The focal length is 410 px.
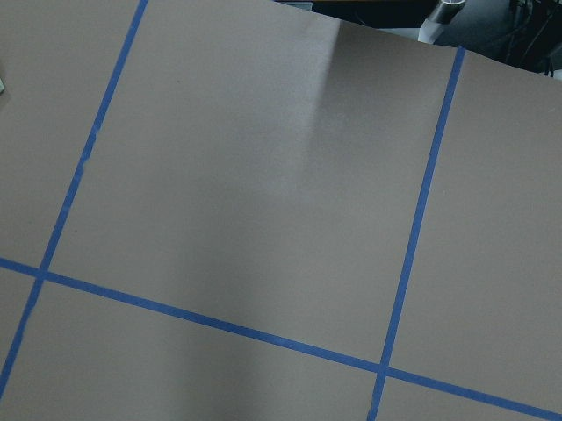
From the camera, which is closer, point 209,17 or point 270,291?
point 270,291

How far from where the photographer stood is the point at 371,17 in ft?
1.951

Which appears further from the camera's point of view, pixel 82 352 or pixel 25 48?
pixel 25 48

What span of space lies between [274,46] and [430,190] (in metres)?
0.262

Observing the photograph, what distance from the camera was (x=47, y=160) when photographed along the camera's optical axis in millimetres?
480

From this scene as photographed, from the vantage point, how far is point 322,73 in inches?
19.87

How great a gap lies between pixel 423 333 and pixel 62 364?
0.405 meters

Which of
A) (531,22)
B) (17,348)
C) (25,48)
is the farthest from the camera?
(531,22)

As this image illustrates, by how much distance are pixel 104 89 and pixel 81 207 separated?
0.146 meters

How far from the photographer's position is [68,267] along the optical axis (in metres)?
0.463

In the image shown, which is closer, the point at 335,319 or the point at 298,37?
the point at 335,319

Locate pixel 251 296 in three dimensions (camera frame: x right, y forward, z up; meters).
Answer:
(-0.035, 0.464, -0.100)

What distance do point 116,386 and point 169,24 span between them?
1.421 ft

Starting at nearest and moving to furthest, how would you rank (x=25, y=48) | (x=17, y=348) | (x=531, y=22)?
(x=17, y=348), (x=25, y=48), (x=531, y=22)

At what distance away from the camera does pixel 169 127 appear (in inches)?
19.28

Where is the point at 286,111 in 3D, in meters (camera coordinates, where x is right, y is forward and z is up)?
(0.006, 0.497, 0.119)

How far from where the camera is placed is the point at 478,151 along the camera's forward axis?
0.496 meters

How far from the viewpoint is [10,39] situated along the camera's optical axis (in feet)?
1.643

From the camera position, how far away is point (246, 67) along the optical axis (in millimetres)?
503

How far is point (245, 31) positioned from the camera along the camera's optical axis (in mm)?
510

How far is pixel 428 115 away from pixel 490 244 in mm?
172

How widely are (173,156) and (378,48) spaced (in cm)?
28.8

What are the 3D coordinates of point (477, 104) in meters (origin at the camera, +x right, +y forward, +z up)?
(0.242, 0.504, 0.130)
